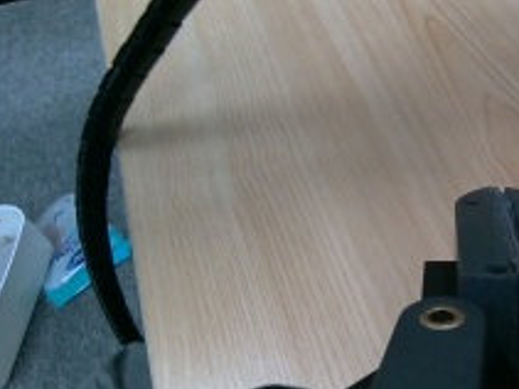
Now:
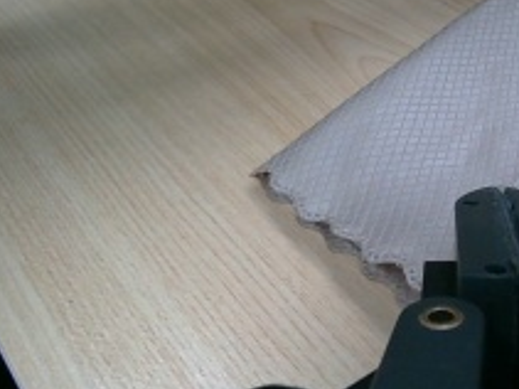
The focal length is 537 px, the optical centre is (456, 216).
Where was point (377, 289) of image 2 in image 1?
out of view
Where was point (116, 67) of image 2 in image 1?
hidden
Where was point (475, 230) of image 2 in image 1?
on the gripper
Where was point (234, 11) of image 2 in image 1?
out of view
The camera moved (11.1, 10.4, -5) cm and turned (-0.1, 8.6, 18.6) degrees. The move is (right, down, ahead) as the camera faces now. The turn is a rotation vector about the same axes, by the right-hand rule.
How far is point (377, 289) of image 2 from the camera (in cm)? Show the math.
In image 1: out of view, so can't triangulate
Estimated depth ~ 14.5 cm
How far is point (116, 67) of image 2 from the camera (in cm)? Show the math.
In image 1: hidden, so can't triangulate
Estimated depth ~ 20.2 cm
